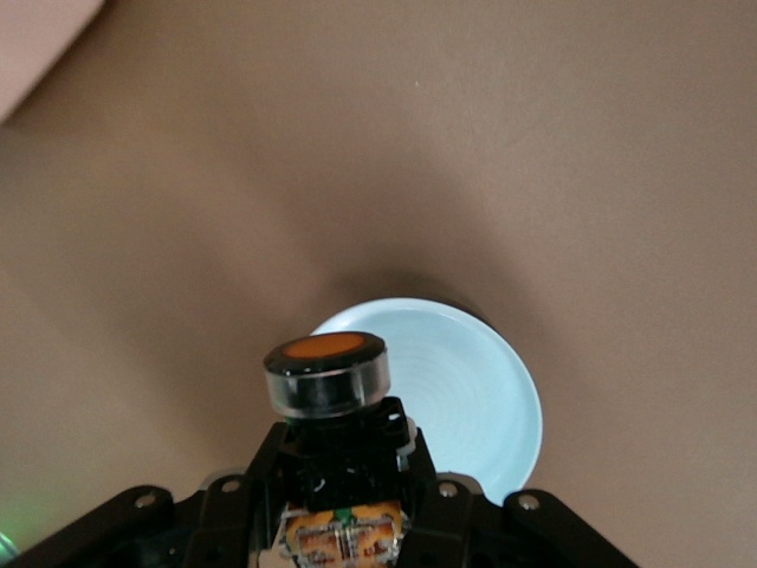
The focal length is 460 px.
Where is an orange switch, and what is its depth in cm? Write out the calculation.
Location: (328, 373)
Opposite edges: (268, 384), (388, 367)
Size in the image = √((388 − 268)² + (384 − 367)²) = 121 px
Physical size ≈ 3.6 cm
Depth = focal length × physical size / size in the image = 460 × 3.6 / 121 = 13.7 cm
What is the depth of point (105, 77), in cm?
32.6
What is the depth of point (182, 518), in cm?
11.1
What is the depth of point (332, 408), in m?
0.13
